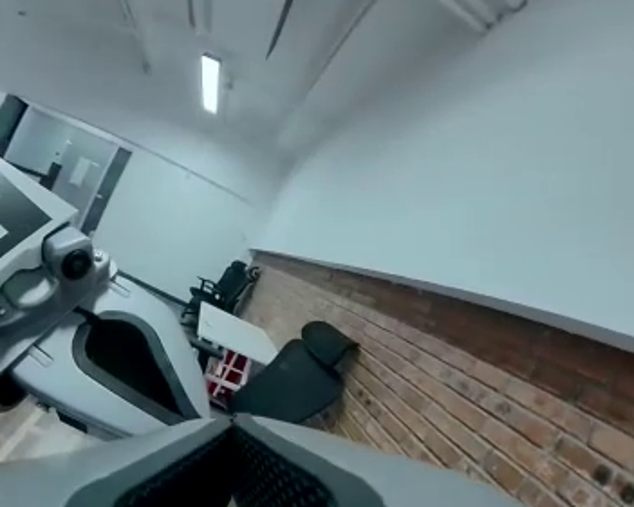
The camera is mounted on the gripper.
[INFO] the spot at (x=69, y=58) z distance from camera: 2.53 metres.
[INFO] distance camera to the spot at (x=168, y=193): 3.44 metres.
[INFO] depth to the spot at (x=217, y=260): 3.68 metres.
[INFO] lens-to-spot at (x=123, y=89) distance: 3.02 metres.
[INFO] the spot at (x=197, y=47) observed depth: 2.44 metres.
[INFO] the spot at (x=217, y=260) / the spot at (x=246, y=313) distance: 1.29 metres.
[INFO] range to the spot at (x=250, y=62): 2.29 metres.
